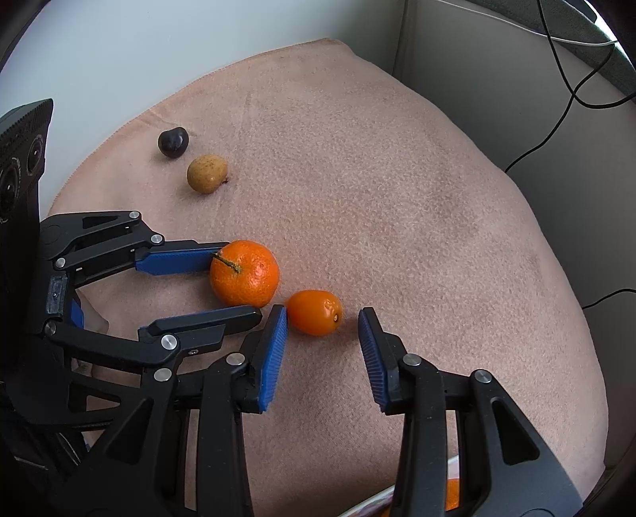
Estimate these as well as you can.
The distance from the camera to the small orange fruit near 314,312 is 0.113 m.
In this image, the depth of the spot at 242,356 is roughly 0.078 m.
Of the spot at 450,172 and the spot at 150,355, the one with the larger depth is the spot at 450,172.
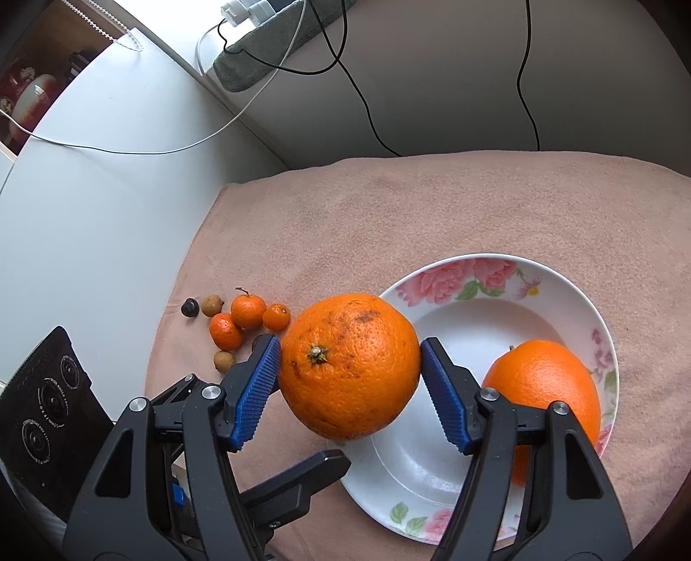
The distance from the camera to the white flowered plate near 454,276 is 0.157 m.
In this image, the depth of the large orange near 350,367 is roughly 0.099 m.
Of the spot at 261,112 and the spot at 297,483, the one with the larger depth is the spot at 261,112.
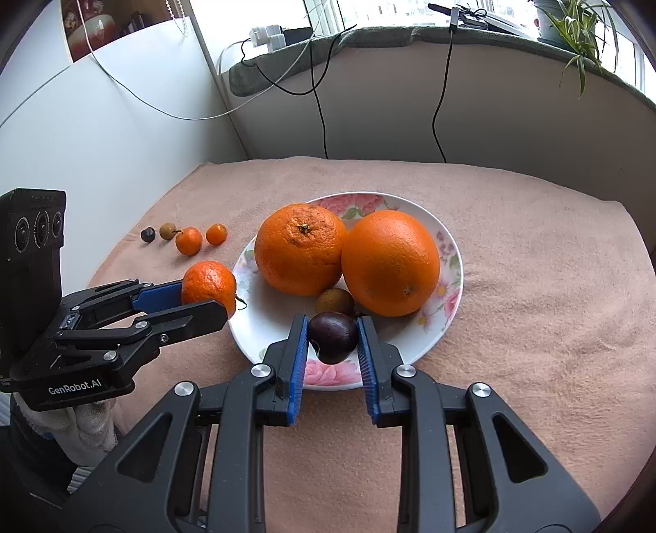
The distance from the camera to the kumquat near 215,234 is 0.284 m.
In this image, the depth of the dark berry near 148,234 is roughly 0.346 m.
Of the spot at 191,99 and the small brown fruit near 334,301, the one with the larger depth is the spot at 191,99.
